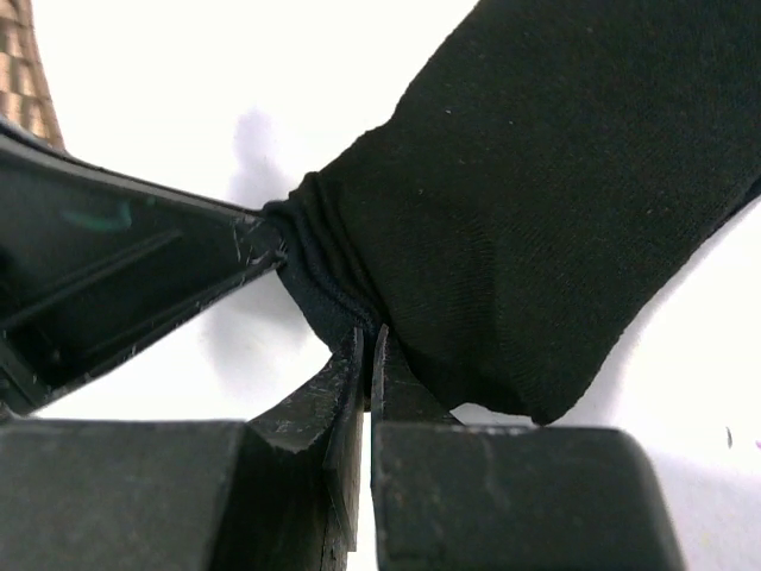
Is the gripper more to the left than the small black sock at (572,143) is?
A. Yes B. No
A.
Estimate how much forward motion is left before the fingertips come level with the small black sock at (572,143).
19 millimetres.
